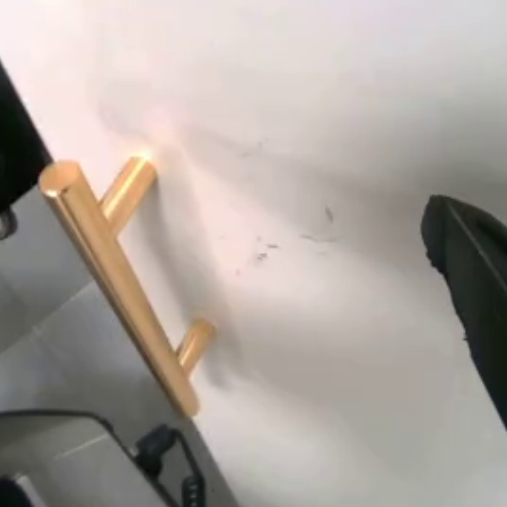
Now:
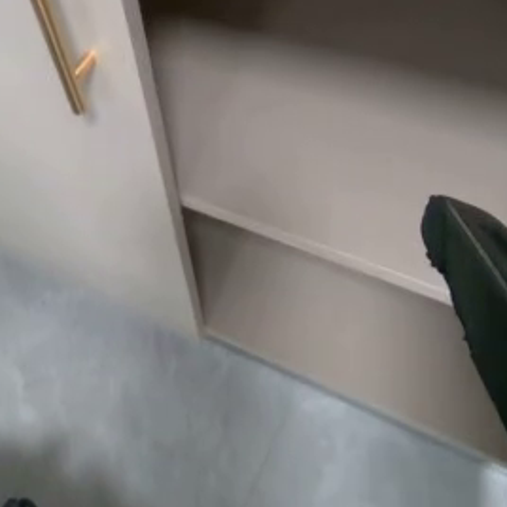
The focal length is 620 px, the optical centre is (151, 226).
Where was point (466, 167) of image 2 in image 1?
out of view
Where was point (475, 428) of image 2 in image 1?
out of view
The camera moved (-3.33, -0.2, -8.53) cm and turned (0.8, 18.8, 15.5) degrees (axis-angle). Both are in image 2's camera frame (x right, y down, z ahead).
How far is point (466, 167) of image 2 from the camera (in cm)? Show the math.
In image 1: out of view, so can't triangulate
Depth ≈ 52.5 cm
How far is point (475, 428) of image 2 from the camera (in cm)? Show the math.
In image 1: out of view, so can't triangulate
Depth ≈ 65.0 cm
